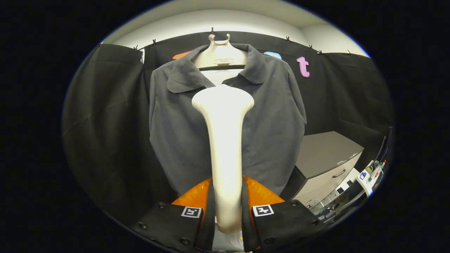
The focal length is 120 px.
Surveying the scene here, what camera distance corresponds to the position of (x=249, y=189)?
0.339ft

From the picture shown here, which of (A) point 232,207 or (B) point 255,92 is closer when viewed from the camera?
(A) point 232,207

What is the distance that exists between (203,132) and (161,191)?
1.111 metres

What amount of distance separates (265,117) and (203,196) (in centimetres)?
26.7

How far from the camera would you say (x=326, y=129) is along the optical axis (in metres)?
1.146

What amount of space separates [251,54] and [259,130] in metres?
0.243

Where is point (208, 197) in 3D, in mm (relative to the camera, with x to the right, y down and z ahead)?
(-18, 71, 89)

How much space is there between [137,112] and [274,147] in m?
1.026

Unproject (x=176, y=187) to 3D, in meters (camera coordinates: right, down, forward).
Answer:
(-0.174, 0.215, 0.317)

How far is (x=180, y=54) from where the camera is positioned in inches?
27.19

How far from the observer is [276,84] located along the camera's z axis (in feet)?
0.906

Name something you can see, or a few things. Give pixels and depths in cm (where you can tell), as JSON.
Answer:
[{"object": "grey cabinet", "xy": [327, 158]}, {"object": "garment steamer", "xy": [225, 140], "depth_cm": 11.7}, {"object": "dark grey shirt", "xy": [271, 122], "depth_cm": 30.3}, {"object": "pale hanger", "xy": [220, 56]}]

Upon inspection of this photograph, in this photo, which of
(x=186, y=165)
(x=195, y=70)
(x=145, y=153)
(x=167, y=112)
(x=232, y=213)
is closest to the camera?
(x=232, y=213)

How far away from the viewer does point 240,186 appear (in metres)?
0.111

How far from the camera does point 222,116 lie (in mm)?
122

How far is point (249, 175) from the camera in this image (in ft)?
1.115

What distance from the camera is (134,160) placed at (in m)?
0.677

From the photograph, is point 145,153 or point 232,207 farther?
point 145,153
